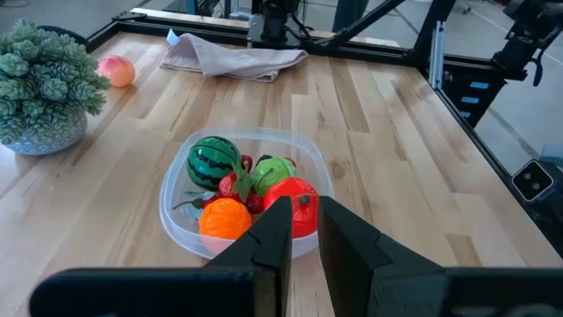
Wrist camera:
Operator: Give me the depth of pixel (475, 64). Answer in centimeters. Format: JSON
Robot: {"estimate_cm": 72.6}
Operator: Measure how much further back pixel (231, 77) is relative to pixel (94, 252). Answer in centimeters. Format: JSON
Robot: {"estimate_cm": 30.5}
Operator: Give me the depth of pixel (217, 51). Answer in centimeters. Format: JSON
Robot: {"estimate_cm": 58.4}
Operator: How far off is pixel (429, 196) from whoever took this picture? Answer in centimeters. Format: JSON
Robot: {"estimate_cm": 37.9}
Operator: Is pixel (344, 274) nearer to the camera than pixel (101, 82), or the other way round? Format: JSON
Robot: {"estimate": "pixel (344, 274)"}
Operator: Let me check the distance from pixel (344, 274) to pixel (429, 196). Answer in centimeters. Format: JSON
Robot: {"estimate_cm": 35.5}
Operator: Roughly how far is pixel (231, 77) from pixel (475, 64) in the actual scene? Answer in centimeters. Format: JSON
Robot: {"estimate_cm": 62.1}
